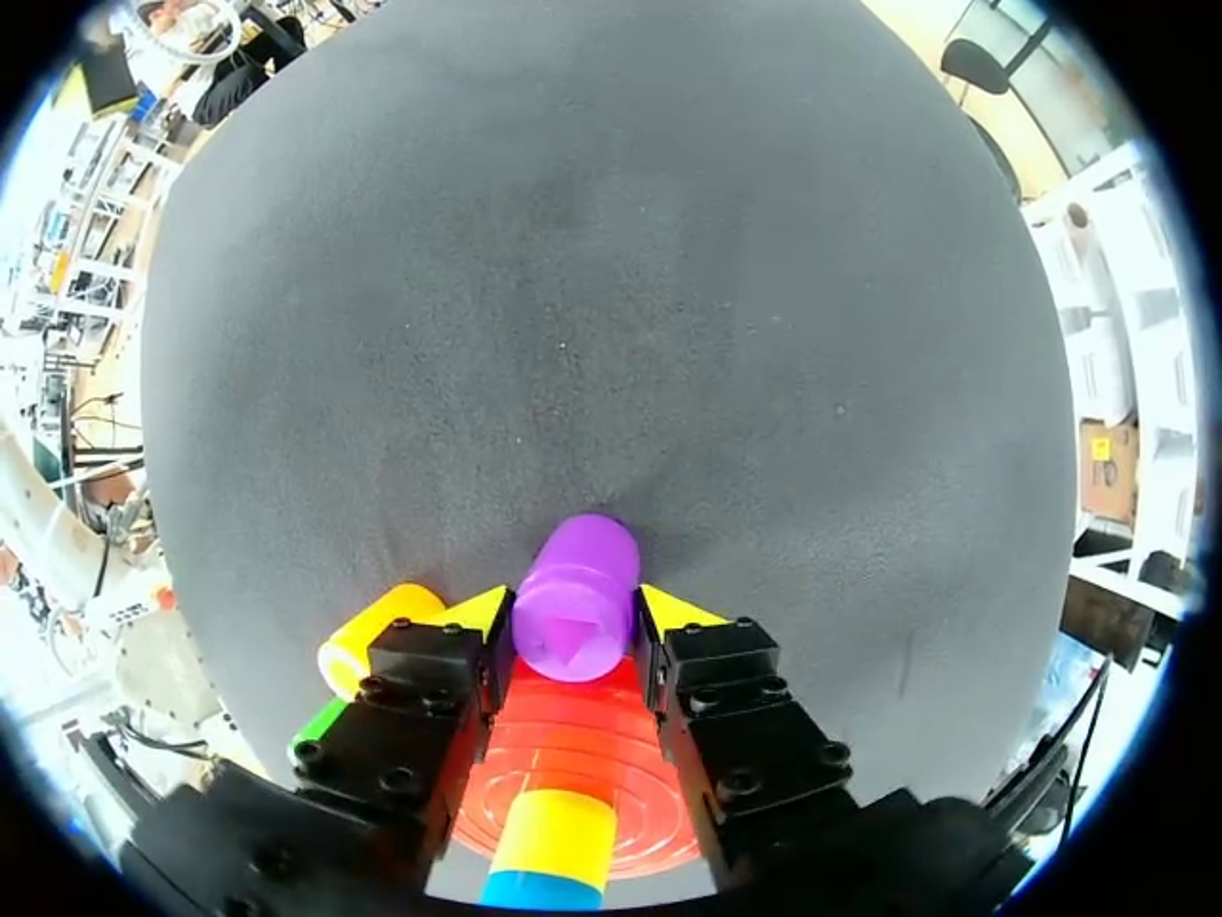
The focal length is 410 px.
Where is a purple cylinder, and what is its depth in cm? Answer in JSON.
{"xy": [575, 593], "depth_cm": 8.6}
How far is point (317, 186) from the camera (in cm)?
14.9
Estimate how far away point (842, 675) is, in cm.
12.5
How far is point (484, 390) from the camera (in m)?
0.140
